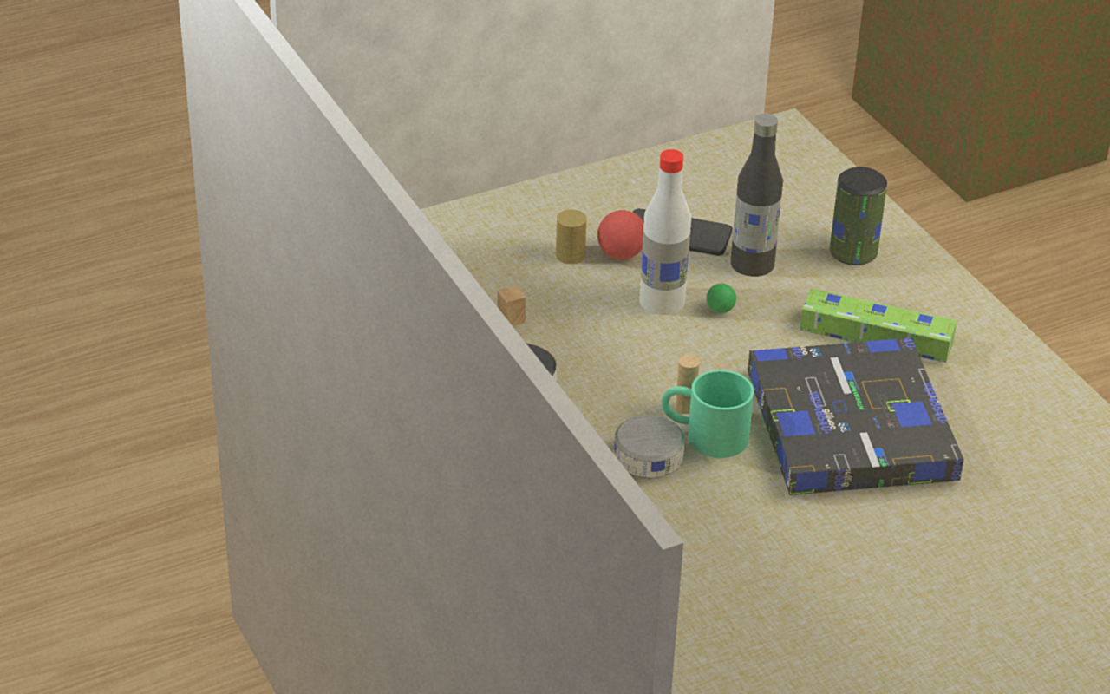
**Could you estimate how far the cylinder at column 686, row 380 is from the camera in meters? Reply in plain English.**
That's 2.87 meters.

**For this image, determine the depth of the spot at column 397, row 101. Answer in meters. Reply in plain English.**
The camera is 3.23 meters from the spot at column 397, row 101.

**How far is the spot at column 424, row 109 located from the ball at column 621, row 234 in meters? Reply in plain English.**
Roughly 0.36 meters in a straight line.

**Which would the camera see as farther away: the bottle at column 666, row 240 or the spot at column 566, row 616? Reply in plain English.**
My answer is the bottle at column 666, row 240.

